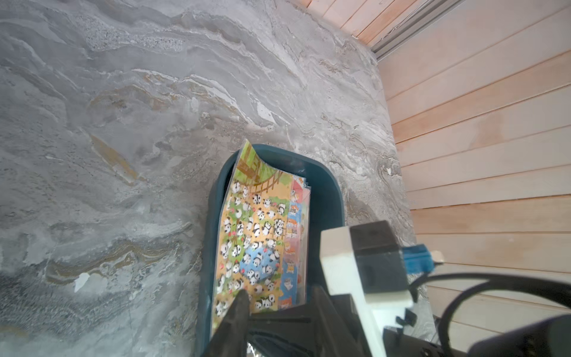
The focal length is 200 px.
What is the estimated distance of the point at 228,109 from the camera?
0.830 feet

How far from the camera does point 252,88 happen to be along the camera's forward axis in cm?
28.2

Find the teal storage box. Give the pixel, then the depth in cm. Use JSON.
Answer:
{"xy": [327, 191], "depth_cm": 24.5}

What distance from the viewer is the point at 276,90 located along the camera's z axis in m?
0.31

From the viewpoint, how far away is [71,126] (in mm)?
165

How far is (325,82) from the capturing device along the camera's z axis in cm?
38.8

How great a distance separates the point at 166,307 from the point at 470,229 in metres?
0.63

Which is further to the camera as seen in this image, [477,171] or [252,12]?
[477,171]

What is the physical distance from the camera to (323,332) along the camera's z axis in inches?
2.76

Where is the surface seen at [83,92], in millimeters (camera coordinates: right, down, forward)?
(-171, -74, 174)

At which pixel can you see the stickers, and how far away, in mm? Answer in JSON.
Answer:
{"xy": [256, 222], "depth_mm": 207}

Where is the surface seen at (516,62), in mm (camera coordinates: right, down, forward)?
(472, -226, 400)

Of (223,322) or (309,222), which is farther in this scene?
(309,222)

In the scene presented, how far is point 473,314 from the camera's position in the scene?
48.1 centimetres

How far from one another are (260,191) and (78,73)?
0.612ft

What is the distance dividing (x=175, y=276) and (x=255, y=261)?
7.7 cm

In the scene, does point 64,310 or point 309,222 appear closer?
point 64,310

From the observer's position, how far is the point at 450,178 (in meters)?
0.49

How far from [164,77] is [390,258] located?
25.8cm
